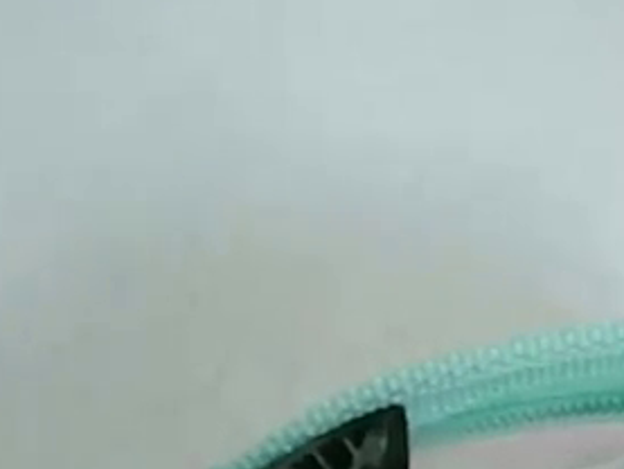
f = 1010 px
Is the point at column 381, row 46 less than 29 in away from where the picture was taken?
yes
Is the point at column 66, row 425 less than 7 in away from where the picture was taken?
no
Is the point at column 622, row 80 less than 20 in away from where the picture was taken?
yes
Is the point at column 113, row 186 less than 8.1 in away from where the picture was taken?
no
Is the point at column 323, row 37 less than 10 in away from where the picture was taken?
no
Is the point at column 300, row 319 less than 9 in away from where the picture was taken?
no
